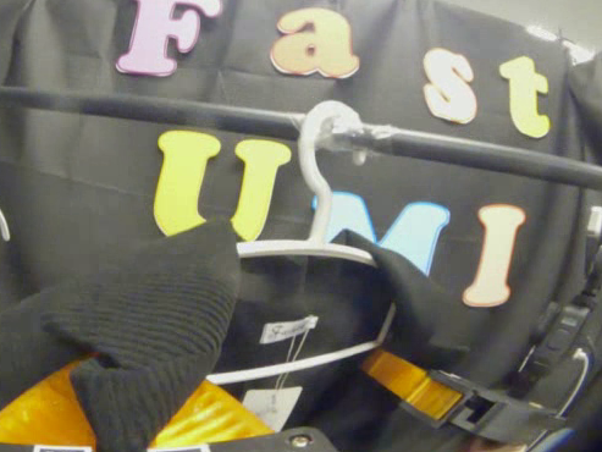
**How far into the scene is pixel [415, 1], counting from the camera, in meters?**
Around 0.906 m

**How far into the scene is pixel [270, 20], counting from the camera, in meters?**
Around 0.952 m

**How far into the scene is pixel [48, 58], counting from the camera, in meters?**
Around 0.824 m

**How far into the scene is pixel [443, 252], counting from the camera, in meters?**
Around 0.895 m

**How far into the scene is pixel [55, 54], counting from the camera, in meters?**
Around 0.834 m

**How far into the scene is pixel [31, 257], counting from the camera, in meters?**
Around 0.804 m

